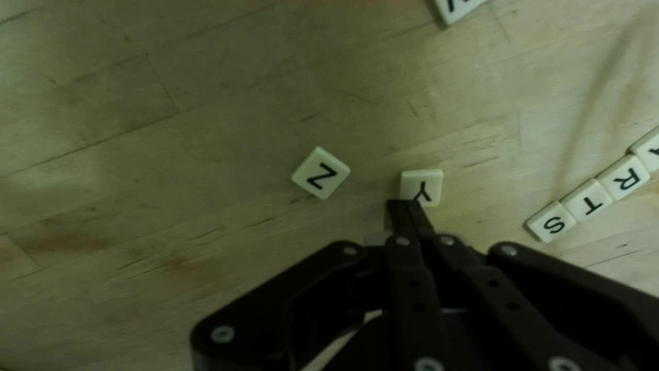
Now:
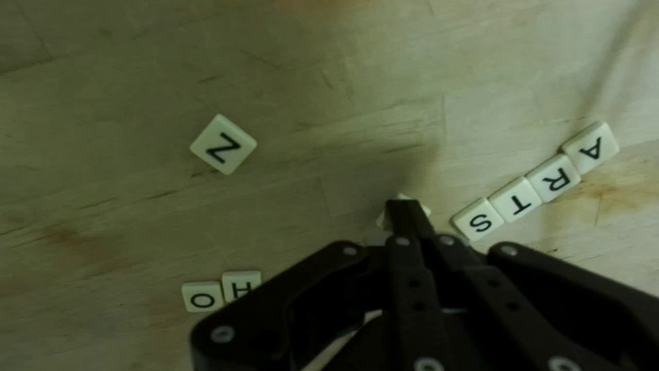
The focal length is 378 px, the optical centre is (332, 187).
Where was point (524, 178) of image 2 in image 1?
[595, 180]
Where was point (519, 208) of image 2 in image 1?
[591, 208]
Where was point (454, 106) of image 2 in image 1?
[529, 120]
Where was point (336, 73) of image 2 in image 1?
[421, 101]
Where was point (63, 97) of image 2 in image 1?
[185, 144]
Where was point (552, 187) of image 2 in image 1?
[622, 187]
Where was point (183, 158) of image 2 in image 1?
[284, 187]
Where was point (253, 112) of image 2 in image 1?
[346, 141]
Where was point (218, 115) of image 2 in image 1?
[317, 148]
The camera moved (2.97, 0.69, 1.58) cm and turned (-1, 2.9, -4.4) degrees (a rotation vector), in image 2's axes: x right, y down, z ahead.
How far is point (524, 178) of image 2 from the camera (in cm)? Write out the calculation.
Match in image 1: (595, 180)
Lens distortion: small
With the camera's turn undone = (595, 180) rotated by (1, -2.9, 4.4) degrees = (568, 193)
Parallax in x = 568 - 524 = 44 px
Pixels from centre = 568 - 332 = 236 px
Depth = (focal length * move right - pixels from centre * move ahead) / parallax = (378 * 2.97 - 236 * 1.58) / 44 = (1122.66 - 372.88) / 44 = 749.78 / 44 = 17.0 cm
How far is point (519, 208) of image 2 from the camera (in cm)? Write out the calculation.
Match in image 1: (591, 208)
Lens distortion: small
With the camera's turn undone = (591, 208) rotated by (1, -2.9, 4.4) degrees = (562, 219)
Parallax in x = 562 - 519 = 43 px
Pixels from centre = 562 - 332 = 230 px
Depth = (focal length * move right - pixels from centre * move ahead) / parallax = (378 * 2.97 - 230 * 1.58) / 43 = (1122.66 - 363.4) / 43 = 759.26 / 43 = 17.7 cm
